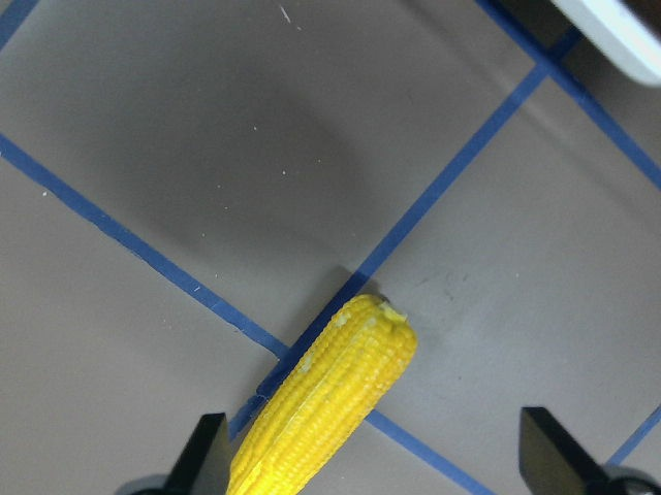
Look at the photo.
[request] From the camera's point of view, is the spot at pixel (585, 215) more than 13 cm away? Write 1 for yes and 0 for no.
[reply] 1
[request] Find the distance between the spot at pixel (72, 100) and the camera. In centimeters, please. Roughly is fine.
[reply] Its depth is about 26 cm.
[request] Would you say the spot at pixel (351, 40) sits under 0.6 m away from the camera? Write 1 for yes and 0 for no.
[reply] 1
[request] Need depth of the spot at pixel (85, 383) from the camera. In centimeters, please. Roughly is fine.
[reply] 29 cm.
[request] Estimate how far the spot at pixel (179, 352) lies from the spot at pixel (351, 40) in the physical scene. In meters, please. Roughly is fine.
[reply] My estimate is 0.21 m.
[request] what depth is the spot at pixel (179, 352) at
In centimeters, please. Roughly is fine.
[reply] 29 cm, roughly.
